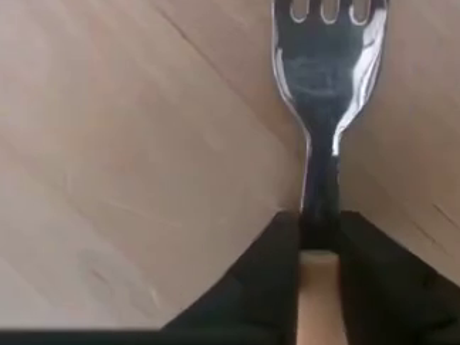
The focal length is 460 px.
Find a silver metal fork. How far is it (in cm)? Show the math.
Pixel: (327, 50)
Edge pixels: (275, 69), (377, 76)
Span in the image = √((377 − 275)² + (76 − 69)²) = 102 px
True span ≈ 2.1 cm
Depth = focal length × true span / span in the image = 460 × 2.1 / 102 = 9.5 cm
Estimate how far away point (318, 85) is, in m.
0.095
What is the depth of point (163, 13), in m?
0.093
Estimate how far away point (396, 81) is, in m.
0.094
